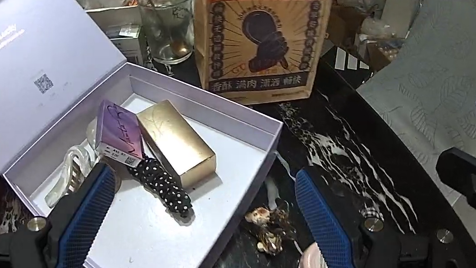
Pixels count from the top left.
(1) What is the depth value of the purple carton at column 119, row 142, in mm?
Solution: 274
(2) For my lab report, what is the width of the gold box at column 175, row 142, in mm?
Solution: 48
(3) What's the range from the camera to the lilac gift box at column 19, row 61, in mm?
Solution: 281
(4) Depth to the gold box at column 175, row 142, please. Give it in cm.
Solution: 28.6
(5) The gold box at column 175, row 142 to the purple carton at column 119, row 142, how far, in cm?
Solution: 5.8
